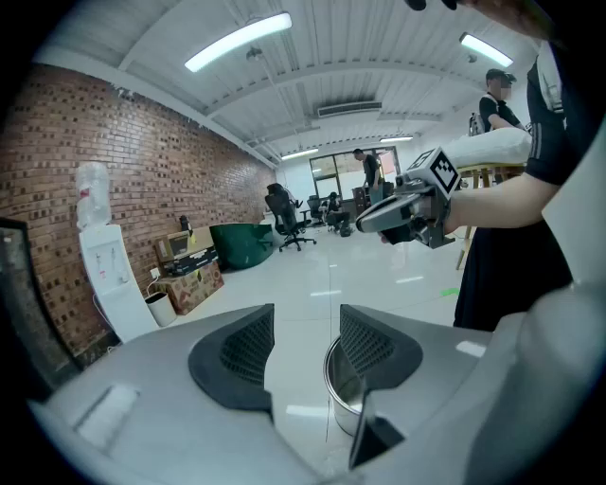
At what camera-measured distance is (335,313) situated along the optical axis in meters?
0.814

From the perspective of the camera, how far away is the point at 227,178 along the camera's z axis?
250.0 centimetres

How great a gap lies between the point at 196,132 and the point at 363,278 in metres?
3.109

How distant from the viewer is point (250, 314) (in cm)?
7.3

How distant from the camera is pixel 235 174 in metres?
2.768

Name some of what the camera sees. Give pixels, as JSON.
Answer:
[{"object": "wastebasket", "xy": [342, 403]}]

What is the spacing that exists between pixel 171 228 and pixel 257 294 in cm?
128.4

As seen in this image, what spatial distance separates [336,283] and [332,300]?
0.238 meters

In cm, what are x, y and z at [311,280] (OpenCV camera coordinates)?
(6.6, 40.4, 130.2)

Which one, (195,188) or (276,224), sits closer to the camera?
(195,188)

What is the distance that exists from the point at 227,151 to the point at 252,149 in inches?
46.08

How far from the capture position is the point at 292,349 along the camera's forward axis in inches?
23.63

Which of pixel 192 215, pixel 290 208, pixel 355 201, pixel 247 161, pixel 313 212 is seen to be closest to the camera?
pixel 192 215

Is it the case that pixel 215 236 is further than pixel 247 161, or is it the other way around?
pixel 247 161

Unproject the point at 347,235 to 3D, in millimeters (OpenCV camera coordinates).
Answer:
(864, -51, 2858)

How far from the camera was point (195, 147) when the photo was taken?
167.6 cm

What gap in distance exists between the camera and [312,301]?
3.197 ft

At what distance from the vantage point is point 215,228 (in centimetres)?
162.4
